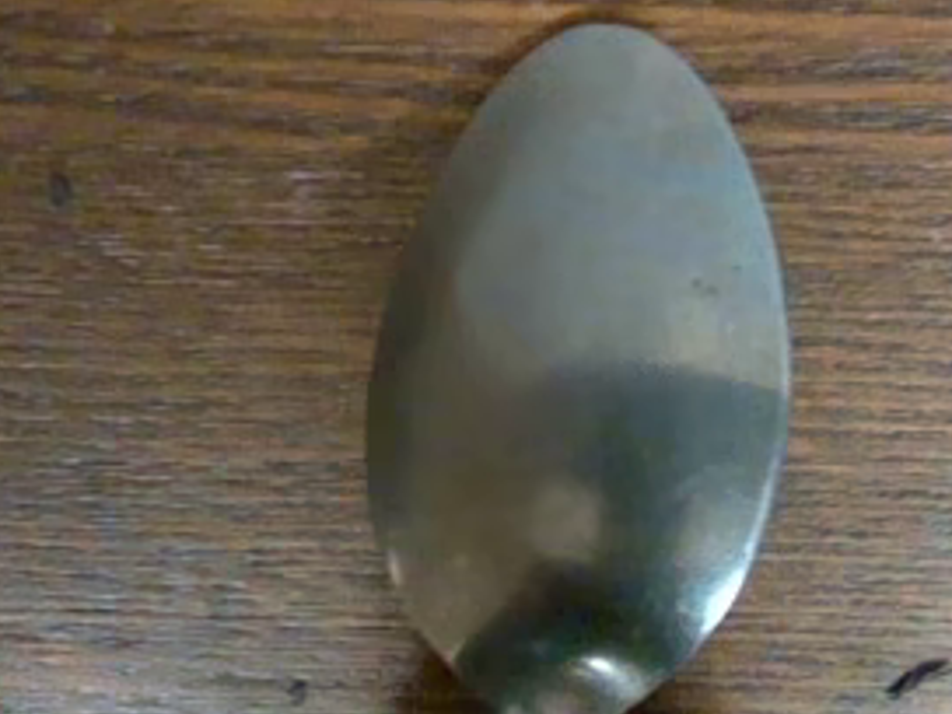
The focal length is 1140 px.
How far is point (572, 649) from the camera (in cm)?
8.0
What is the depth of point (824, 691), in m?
0.093
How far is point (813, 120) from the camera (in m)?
0.078
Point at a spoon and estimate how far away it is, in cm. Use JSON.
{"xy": [582, 344], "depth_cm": 7.5}
